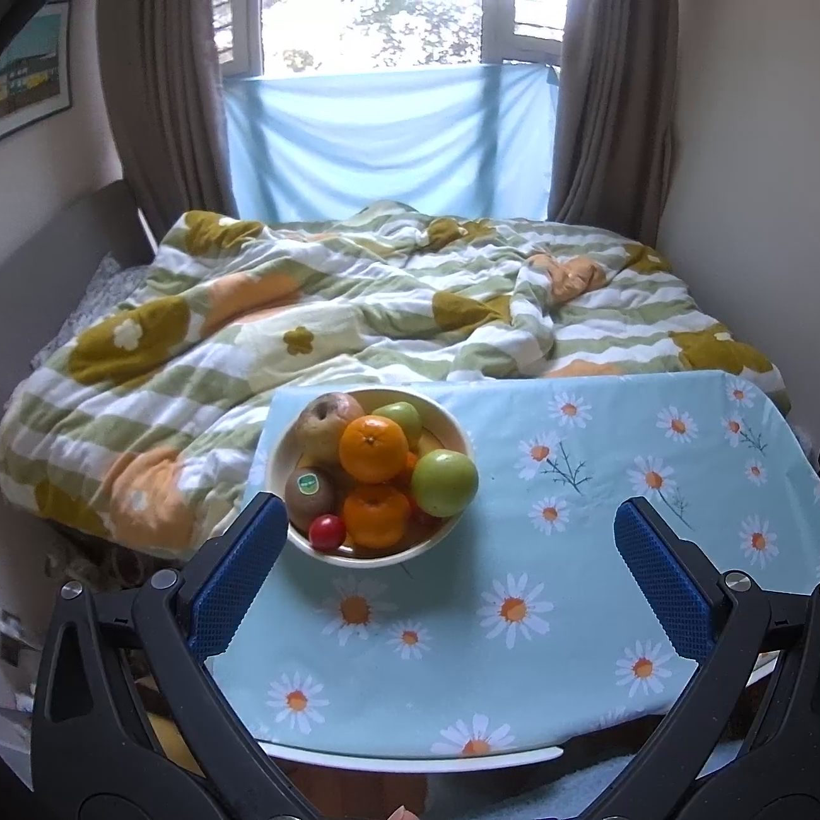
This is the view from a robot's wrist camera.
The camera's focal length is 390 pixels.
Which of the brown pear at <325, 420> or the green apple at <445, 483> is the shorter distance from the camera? green apple
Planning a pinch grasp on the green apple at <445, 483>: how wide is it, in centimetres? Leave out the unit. 5.2
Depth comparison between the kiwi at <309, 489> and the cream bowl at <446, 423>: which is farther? cream bowl
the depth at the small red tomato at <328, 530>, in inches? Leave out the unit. 11.4
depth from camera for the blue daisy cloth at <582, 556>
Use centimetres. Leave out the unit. 31.9
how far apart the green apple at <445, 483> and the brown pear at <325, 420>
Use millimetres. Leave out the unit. 129
